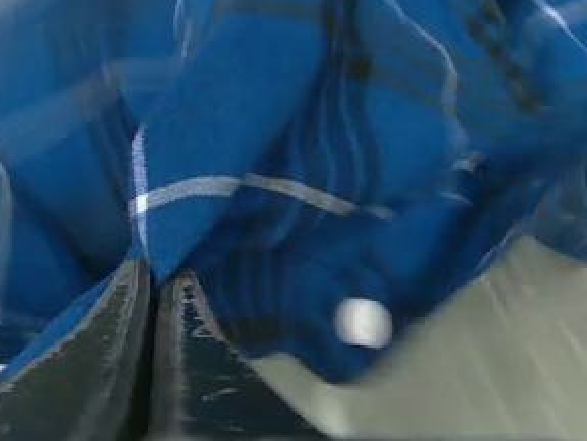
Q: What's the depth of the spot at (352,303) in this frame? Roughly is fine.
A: The camera is 35 centimetres from the spot at (352,303).
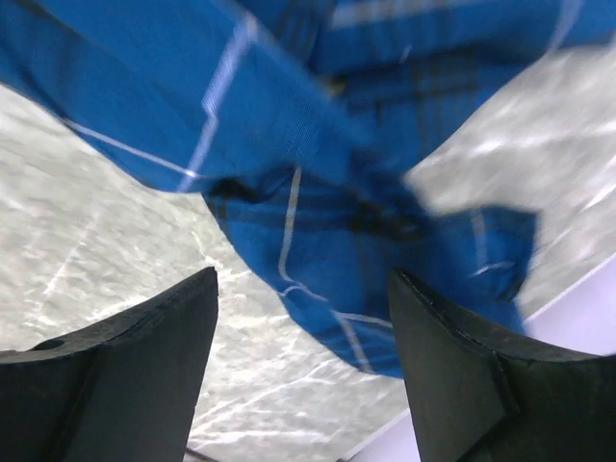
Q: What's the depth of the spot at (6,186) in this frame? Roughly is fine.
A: The camera is 23 centimetres from the spot at (6,186).
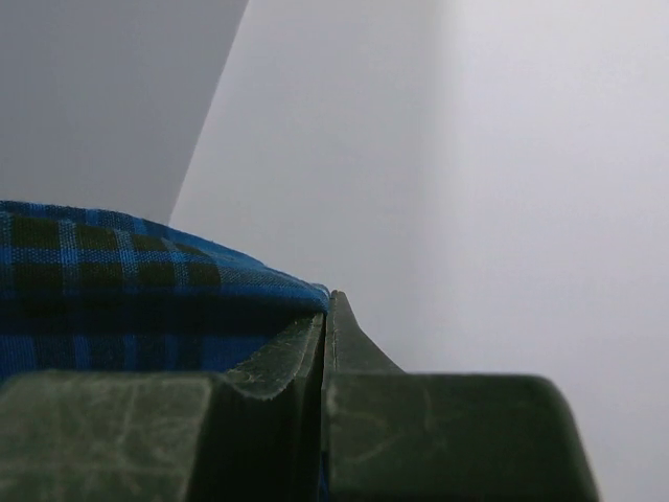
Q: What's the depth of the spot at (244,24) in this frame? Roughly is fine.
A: The camera is 56 centimetres from the spot at (244,24).
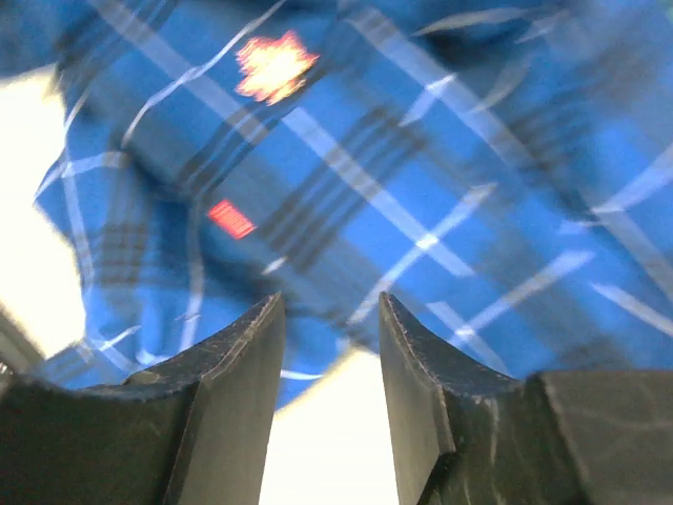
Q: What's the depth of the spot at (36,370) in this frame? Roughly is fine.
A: The camera is 34 centimetres from the spot at (36,370).
